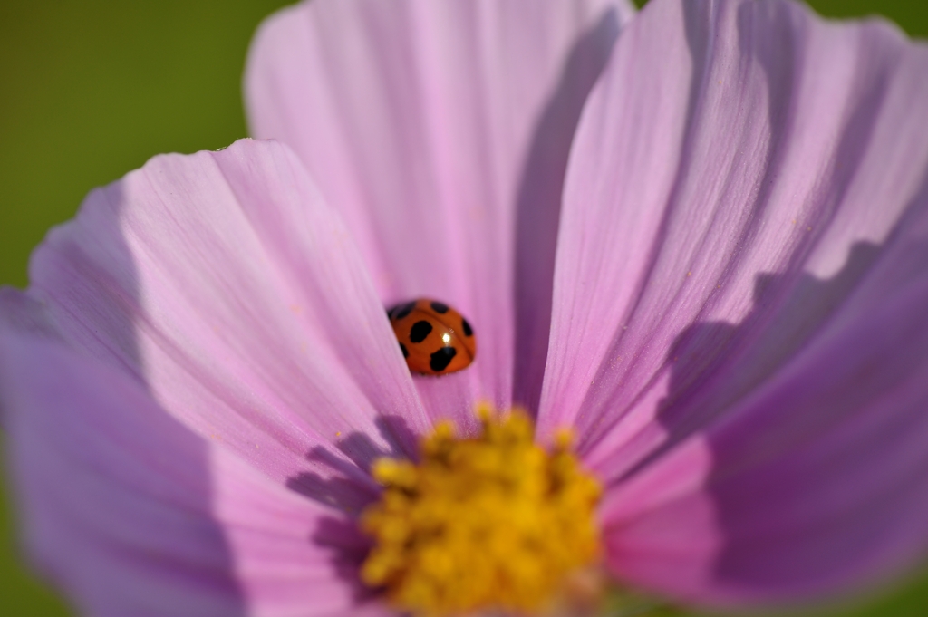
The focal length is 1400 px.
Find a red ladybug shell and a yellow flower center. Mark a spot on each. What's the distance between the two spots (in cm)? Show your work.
Red ladybug shell: at (432, 337), depth ≈ 8.0 cm
Yellow flower center: at (481, 523), depth ≈ 7.0 cm
Gap across the image ≈ 0.9 cm
Depth gap = 8.0 − 7.0 = 1.0 cm
Straight-line distance = √(gap across the image² + depth gap²) = √(0.9² + 1.0²) = 1.3 cm
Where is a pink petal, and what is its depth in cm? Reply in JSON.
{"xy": [238, 313], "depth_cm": 7.8}
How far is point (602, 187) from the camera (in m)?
0.081
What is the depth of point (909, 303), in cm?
6.6
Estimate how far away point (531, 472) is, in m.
0.071
